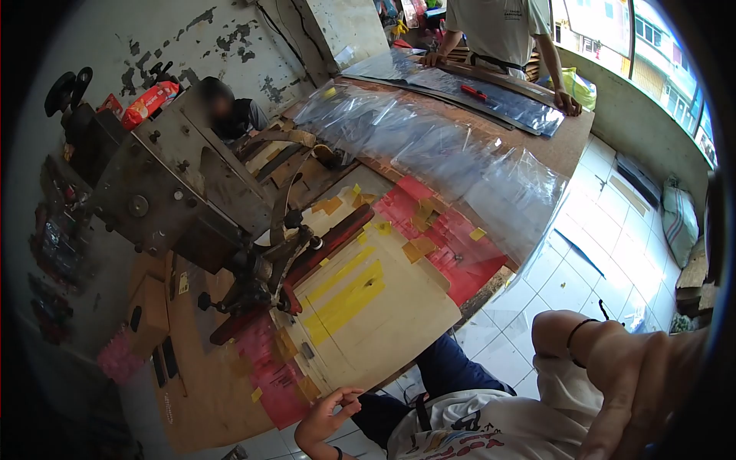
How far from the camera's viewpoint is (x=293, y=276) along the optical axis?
0.455 m

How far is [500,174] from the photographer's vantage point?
0.455m

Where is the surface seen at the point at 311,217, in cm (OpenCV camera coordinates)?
(-13.2, -2.3, 59.5)

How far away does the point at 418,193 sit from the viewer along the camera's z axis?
0.519m

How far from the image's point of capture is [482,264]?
1.304 feet

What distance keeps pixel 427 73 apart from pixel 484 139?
49.6 centimetres

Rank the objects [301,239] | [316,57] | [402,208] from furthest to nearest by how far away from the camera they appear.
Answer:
[316,57] > [402,208] > [301,239]

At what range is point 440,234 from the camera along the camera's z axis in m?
0.453

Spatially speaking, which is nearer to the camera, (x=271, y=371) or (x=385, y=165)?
(x=271, y=371)

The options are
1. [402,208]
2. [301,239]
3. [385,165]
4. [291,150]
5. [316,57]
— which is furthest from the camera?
[316,57]

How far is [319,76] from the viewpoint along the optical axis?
137.7 cm

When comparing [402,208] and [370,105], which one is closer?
[402,208]

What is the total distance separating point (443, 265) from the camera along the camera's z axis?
42.3 cm

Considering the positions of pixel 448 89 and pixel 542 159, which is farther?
pixel 448 89

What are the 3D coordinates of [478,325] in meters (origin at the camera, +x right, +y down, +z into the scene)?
(0.600, 0.519, 1.043)

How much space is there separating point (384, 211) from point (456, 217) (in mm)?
164

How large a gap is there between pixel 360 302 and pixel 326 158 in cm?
42.4

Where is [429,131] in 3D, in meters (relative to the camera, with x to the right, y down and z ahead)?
(0.184, -0.261, 0.595)

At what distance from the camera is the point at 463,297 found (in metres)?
0.383

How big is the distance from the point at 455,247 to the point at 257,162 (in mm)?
815

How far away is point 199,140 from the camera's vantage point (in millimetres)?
371

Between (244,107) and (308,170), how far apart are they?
70.1cm

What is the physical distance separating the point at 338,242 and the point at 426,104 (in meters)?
0.546
